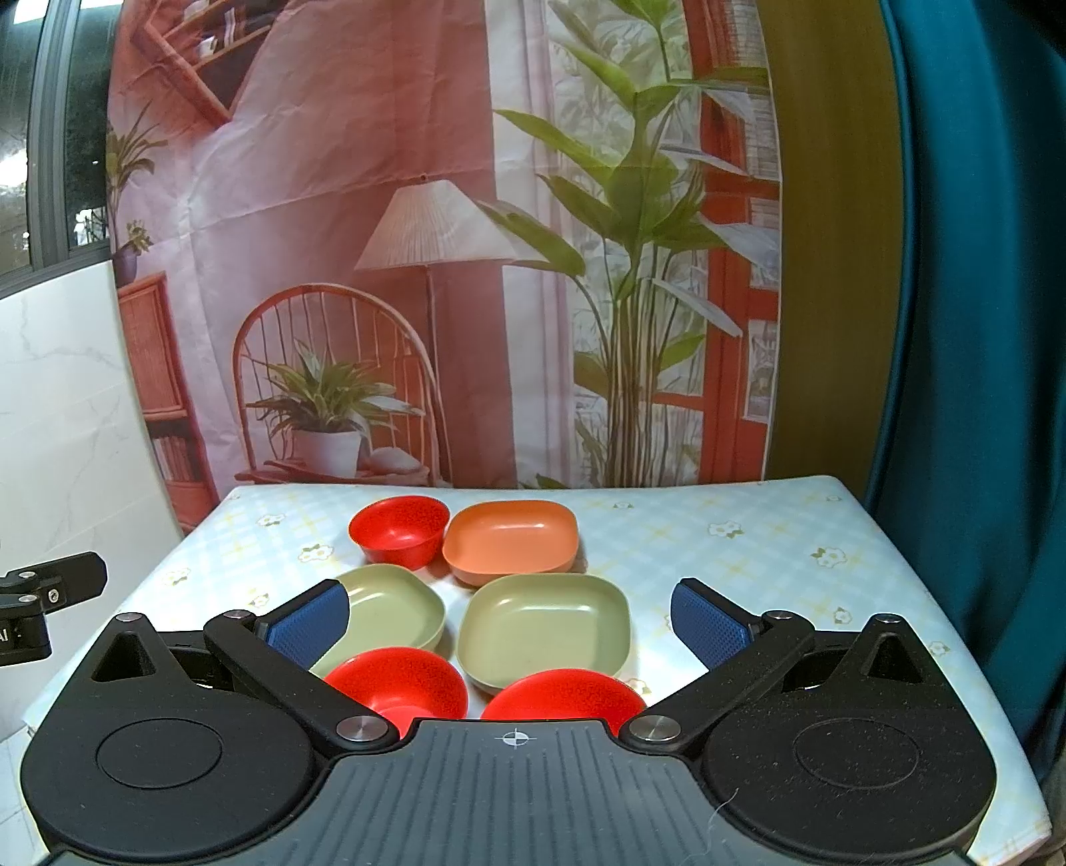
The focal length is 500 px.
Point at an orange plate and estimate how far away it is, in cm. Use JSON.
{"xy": [512, 541], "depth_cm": 59.3}
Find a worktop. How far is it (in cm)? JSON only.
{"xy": [733, 553], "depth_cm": 52.8}
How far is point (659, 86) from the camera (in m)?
0.50
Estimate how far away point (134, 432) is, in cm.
96.7
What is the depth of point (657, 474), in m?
0.75
